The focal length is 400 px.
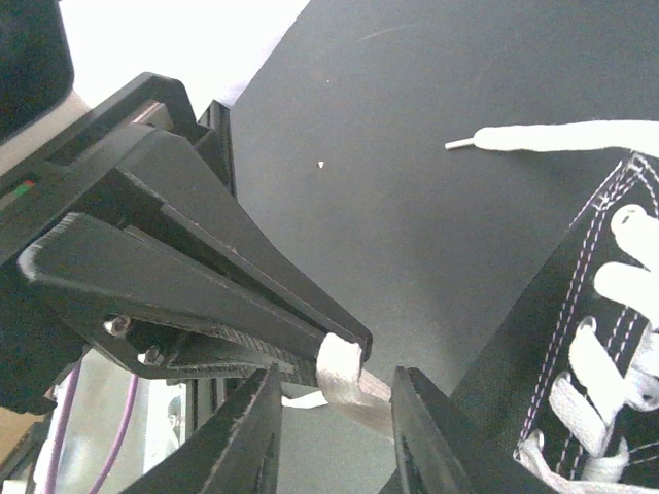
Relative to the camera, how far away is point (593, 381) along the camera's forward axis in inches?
3.79

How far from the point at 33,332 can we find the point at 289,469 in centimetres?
17.2

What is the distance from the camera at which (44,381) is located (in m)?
0.11

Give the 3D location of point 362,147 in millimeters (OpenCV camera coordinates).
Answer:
(26, -70, 279)

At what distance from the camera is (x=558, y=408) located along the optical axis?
0.326 feet

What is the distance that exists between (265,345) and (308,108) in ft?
1.00

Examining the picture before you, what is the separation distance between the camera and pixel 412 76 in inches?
10.46

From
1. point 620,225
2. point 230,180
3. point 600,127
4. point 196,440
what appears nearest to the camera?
point 196,440

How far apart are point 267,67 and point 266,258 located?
438mm

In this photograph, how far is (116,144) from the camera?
0.338ft

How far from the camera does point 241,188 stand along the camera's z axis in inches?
16.13

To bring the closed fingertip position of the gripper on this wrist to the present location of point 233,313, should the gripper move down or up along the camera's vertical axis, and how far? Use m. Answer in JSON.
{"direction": "up", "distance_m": 0.018}

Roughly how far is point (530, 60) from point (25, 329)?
0.23 meters

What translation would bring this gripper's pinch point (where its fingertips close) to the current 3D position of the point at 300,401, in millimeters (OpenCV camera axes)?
(-18, 58, 142)

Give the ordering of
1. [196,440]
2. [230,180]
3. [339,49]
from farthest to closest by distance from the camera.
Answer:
[230,180] > [339,49] > [196,440]

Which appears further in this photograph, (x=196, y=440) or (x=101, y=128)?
(x=101, y=128)

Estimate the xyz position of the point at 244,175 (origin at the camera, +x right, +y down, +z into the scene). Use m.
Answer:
(-0.083, -0.075, 0.416)

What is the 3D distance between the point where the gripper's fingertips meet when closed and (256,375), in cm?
2.1

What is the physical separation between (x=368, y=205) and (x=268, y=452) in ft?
0.62

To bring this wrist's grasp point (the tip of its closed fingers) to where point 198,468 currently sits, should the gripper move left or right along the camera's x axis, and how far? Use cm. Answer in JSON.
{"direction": "left", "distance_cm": 2.0}

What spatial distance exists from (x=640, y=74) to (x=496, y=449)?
173 millimetres

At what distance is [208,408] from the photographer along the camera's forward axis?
310mm

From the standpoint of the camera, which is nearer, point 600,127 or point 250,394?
point 250,394

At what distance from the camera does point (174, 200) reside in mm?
99

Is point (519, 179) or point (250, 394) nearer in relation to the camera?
point (250, 394)

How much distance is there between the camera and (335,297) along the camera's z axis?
0.25 metres

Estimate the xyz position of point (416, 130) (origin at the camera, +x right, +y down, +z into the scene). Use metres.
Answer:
(0.055, -0.072, 0.245)
